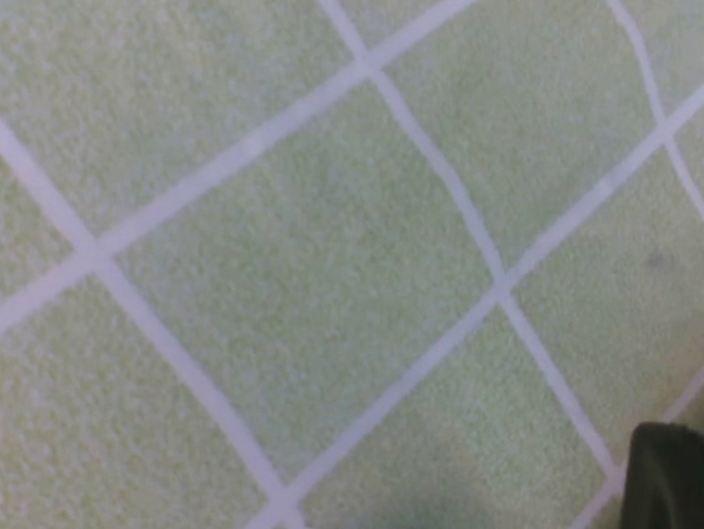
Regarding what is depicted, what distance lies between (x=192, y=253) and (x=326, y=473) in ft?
0.11

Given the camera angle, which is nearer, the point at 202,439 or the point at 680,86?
the point at 202,439

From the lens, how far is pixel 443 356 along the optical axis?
127mm

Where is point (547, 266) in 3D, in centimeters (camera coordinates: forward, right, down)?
(13.8, 3.1, 0.0)

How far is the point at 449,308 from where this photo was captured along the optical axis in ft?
0.42

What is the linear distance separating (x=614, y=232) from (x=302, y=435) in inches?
2.64

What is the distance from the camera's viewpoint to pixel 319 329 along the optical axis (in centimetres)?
11.7

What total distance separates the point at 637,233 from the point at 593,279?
0.045ft

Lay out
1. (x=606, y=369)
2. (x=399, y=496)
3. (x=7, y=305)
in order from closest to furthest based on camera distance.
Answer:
(x=7, y=305) < (x=399, y=496) < (x=606, y=369)

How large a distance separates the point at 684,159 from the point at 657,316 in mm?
30

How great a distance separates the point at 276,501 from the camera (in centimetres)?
11.2

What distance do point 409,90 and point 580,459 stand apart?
0.06m

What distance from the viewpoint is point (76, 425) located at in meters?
0.10

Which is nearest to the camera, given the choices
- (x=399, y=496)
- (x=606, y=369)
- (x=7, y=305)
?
(x=7, y=305)

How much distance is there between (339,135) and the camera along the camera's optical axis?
4.79 inches

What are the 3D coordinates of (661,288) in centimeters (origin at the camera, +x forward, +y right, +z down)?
(15.1, 5.4, 0.4)

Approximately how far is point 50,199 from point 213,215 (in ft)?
0.06

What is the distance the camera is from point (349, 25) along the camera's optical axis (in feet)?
0.41

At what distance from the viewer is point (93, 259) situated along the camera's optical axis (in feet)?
0.34

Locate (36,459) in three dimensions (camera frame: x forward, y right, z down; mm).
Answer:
(98, -36, 22)

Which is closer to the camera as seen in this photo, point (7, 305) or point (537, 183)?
point (7, 305)

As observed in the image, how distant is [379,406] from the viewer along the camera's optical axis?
121 mm

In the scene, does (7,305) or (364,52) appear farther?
(364,52)
